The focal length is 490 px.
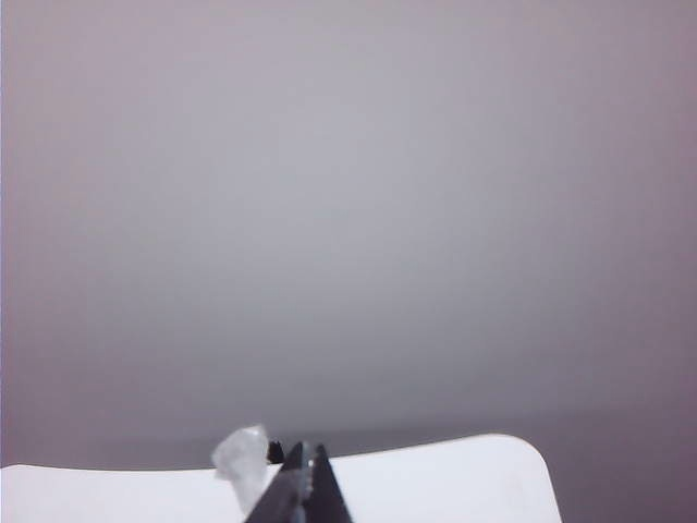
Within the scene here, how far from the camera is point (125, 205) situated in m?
0.841

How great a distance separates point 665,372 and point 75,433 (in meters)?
1.141

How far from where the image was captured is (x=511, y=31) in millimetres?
676

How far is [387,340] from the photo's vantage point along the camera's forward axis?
0.872 meters

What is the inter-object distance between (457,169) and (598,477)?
0.642 m

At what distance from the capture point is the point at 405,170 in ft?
2.509

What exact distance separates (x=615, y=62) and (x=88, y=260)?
0.896 metres

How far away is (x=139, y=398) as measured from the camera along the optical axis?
3.269 feet

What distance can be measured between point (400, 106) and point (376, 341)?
1.310ft

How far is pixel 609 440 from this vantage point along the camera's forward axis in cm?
88.4

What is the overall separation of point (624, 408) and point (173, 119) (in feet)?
2.904

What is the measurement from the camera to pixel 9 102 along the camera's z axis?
80.0 cm

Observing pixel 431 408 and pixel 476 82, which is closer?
pixel 476 82

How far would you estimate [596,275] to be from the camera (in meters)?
0.775

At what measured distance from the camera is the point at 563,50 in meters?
0.672

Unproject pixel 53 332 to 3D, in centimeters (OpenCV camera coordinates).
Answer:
(-57.8, 14.0, 95.6)

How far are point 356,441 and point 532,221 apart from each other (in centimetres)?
53.7

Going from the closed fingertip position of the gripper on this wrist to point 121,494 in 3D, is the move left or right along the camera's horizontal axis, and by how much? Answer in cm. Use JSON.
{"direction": "left", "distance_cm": 26.6}

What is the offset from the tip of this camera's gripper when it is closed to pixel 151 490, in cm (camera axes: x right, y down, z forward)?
(-22.7, 23.2, 48.4)

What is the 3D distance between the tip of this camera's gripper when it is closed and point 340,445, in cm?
94.6

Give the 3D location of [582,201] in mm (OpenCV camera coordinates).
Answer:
(338, -88, 740)

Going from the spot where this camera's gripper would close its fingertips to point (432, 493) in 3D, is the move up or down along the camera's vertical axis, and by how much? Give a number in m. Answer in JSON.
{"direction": "down", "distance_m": 0.196}

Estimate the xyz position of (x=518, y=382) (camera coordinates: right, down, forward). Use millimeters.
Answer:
(286, 214, 866)

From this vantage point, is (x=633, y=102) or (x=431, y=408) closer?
(x=633, y=102)

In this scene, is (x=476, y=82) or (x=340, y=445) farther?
(x=340, y=445)
